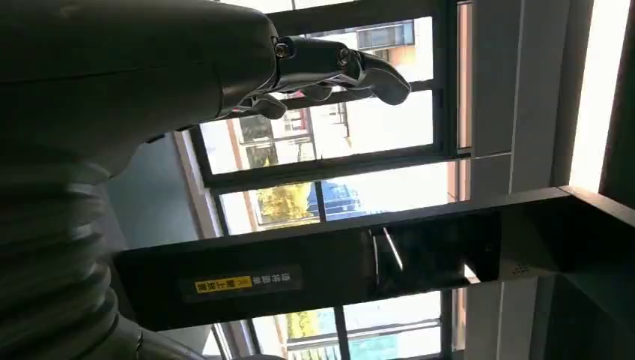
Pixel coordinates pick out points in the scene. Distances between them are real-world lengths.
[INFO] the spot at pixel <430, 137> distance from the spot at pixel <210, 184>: 1.50 m.
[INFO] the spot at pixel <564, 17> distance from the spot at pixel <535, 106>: 0.43 m.
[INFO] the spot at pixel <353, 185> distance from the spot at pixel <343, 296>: 1.79 m.
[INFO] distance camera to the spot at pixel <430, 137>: 2.08 m.
